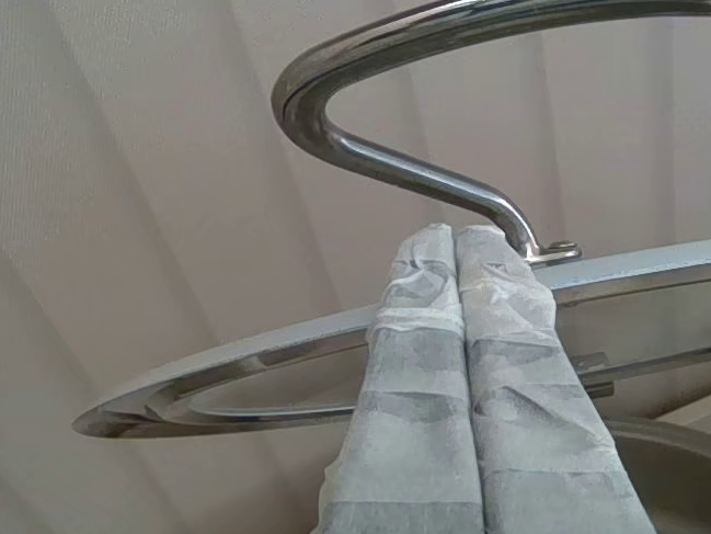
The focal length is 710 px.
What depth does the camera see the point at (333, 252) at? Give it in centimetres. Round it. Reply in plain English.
The camera sees the point at (333, 252) at a depth of 39 centimeters.
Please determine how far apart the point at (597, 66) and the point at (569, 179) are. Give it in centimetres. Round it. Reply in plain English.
The point at (597, 66) and the point at (569, 179) are 7 centimeters apart.
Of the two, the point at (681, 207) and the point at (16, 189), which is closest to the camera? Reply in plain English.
Comparing the point at (681, 207) and the point at (16, 189), the smaller distance from the camera belongs to the point at (16, 189).
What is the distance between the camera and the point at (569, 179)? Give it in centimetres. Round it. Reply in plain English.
The point at (569, 179) has a depth from the camera of 41 centimeters.
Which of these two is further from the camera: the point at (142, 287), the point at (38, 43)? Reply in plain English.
Of the point at (142, 287) and the point at (38, 43), the one with the larger depth is the point at (142, 287).
